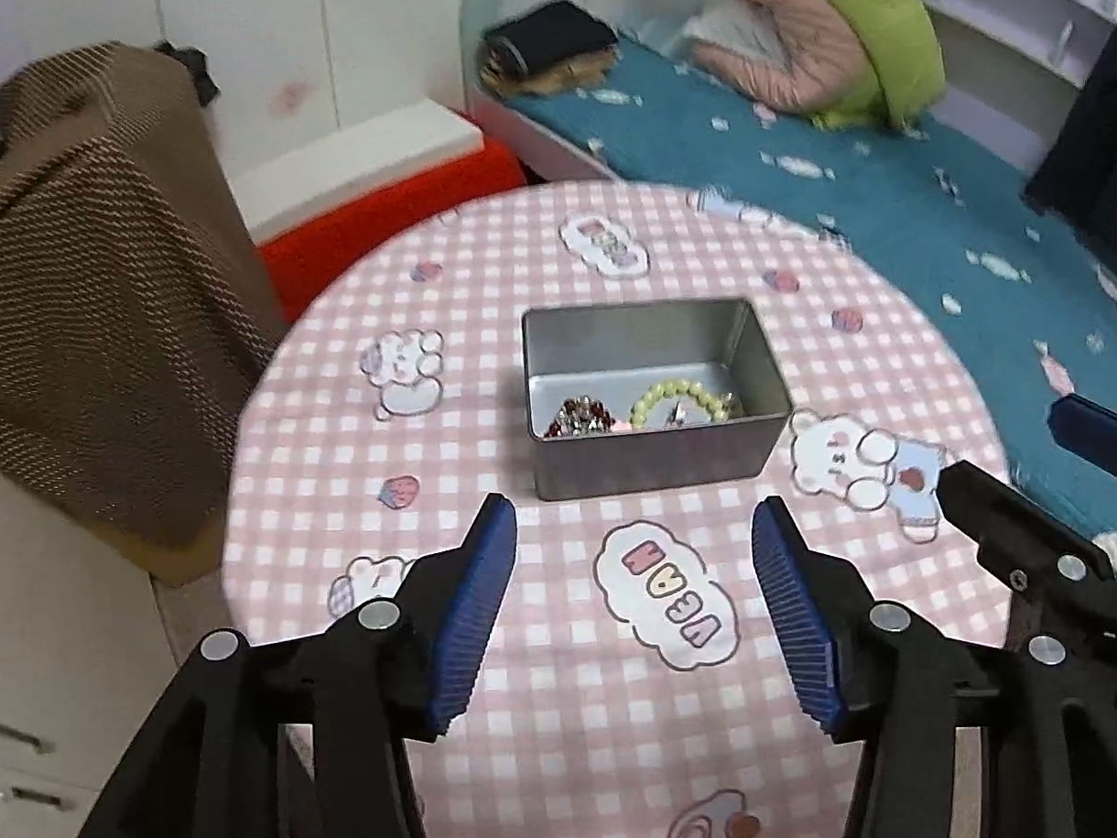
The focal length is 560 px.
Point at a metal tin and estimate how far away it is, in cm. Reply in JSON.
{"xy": [604, 353], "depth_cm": 37.2}
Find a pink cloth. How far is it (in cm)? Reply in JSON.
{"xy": [634, 754], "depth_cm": 23.4}
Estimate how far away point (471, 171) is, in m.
1.221
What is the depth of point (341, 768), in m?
0.046
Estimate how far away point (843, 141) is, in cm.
130.3
